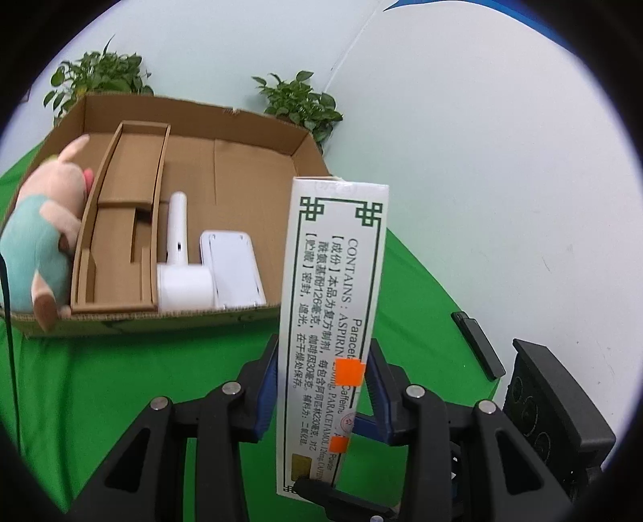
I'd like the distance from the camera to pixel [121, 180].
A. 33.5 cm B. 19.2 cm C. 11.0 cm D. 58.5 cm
B
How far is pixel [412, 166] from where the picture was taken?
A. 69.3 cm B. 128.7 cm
A
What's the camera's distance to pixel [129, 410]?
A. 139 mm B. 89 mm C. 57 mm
A
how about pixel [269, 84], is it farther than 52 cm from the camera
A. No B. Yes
B
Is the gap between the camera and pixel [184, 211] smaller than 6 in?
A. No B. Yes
A
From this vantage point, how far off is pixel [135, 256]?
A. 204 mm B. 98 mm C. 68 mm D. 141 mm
A
